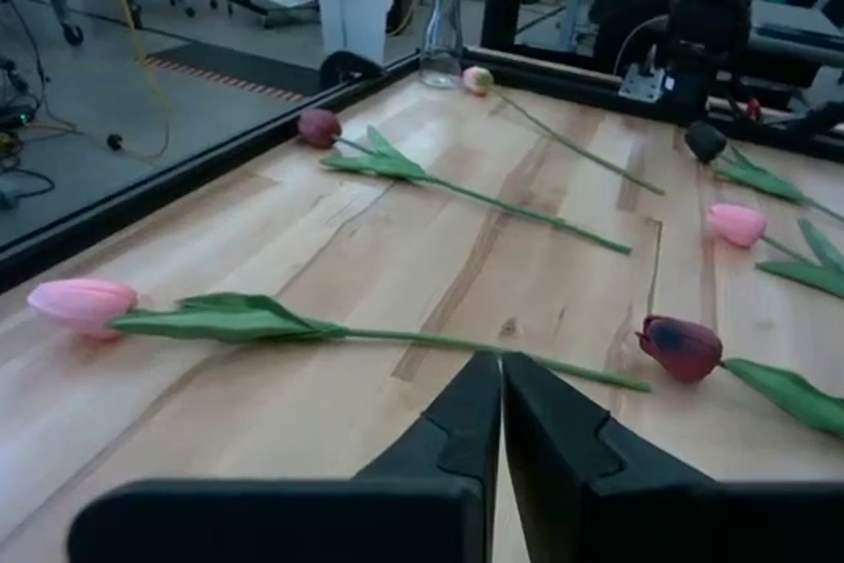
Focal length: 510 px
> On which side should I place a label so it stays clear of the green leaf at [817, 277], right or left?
left
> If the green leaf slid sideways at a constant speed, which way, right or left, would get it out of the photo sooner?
right
